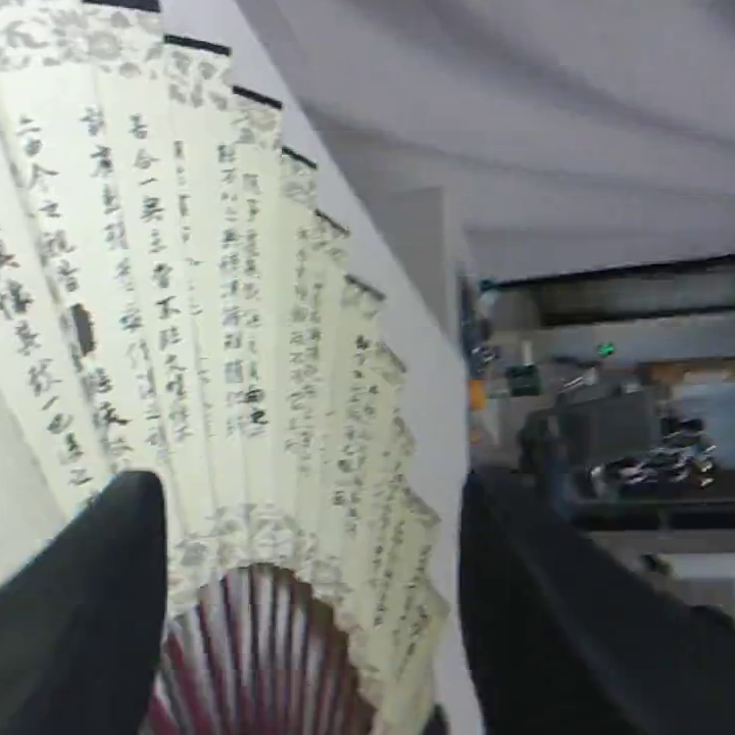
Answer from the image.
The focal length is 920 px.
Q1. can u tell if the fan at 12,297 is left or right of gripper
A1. left

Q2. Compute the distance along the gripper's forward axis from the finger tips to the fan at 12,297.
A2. 11.2 centimeters

